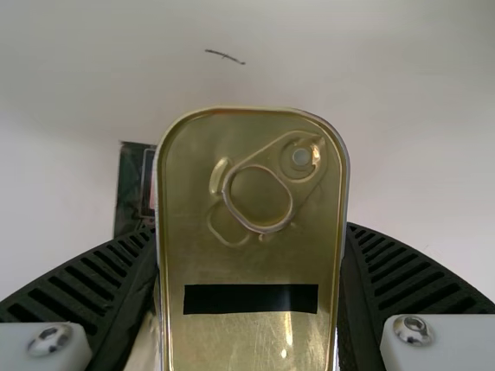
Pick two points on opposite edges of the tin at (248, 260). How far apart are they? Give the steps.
Physical size ≈ 5.5 cm
Endpoints: (158, 260), (340, 260)
Apparent size = 340 − 158 = 182 px
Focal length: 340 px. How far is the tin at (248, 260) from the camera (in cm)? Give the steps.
Distance from the camera = focal length × physical size ÷ apparent size = 340 × 5.5 ÷ 182 = 10.3 cm
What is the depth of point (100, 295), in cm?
8.7
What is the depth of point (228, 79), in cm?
19.1
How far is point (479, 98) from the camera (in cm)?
22.7
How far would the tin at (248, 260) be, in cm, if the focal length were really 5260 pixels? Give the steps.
Distance from the camera = focal length × physical size ÷ apparent size = 5260 × 5.5 ÷ 182 = 159.0 cm
